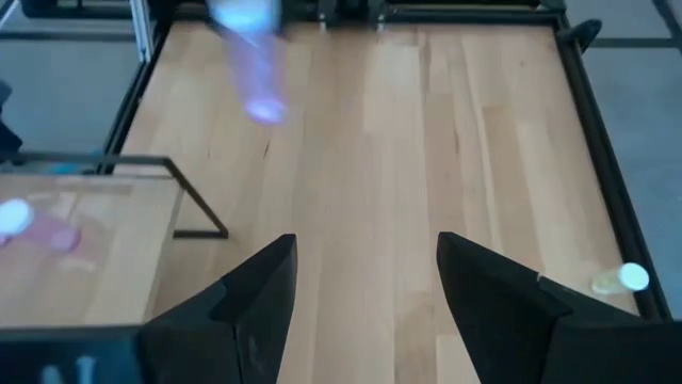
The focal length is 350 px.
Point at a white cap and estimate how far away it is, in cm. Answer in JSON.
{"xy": [15, 208], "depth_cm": 26.8}
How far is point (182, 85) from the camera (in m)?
0.598
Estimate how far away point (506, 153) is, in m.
0.511
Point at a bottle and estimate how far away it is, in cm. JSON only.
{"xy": [29, 224], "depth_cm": 26.7}
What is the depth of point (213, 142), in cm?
54.1
